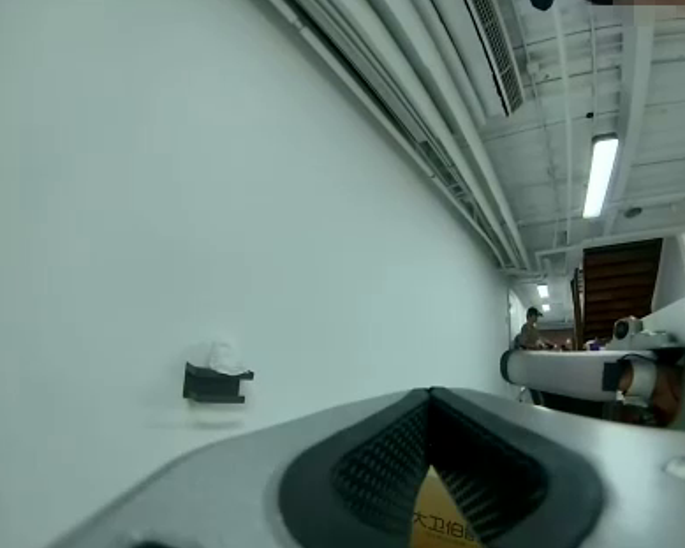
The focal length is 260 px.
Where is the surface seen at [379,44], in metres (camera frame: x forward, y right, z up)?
(1.032, 0.112, 1.097)

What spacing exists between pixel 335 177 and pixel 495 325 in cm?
309.4

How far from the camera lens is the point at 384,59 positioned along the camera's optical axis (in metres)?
1.195

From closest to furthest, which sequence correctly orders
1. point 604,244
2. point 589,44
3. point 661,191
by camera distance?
point 589,44, point 661,191, point 604,244

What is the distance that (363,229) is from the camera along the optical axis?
54.37 inches

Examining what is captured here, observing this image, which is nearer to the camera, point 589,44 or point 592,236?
point 589,44

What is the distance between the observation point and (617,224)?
2.125 m

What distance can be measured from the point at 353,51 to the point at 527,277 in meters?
4.269

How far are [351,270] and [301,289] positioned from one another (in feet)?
1.004

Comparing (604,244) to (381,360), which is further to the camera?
(604,244)

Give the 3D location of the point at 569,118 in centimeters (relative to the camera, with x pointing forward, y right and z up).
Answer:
(115.6, 141.6, 104.4)

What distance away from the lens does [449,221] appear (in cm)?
230.4

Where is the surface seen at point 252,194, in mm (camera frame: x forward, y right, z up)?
(942, -325, 275)

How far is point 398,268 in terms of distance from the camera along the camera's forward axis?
1589 millimetres

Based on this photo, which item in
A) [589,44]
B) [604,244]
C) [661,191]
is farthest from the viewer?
[604,244]

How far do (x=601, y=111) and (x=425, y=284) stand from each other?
1953 mm

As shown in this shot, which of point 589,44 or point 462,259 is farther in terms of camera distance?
point 462,259

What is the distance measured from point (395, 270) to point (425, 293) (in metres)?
0.394

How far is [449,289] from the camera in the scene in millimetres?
2129

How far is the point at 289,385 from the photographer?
0.961 m

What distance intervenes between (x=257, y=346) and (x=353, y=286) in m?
0.534

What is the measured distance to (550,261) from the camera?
335.6cm

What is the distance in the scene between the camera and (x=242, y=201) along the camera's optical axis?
0.911m
